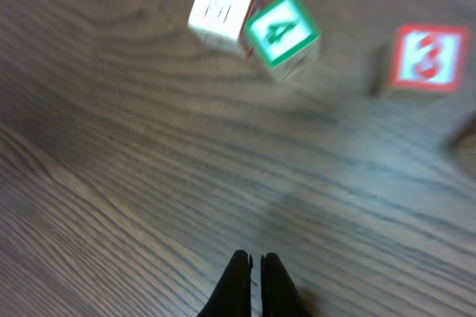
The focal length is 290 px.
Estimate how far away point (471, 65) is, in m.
0.160
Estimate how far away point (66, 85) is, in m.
0.204
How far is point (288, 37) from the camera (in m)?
0.147
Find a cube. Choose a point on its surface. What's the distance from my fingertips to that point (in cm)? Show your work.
Where the fingertips would meet: at (262, 267), depth ≈ 9.5 cm
Cube: at (282, 31), depth ≈ 14.8 cm
Forward = object depth - fingertip depth = 14.8 - 9.5 = 5.3 cm
Right of the fingertips ≈ 1.0 cm
Down from the fingertips ≈ -10.0 cm
Straight-line distance = √(forward² + right² + down²) = √(5.3² + 1.0² + (-10.0)²) = 11.4 cm
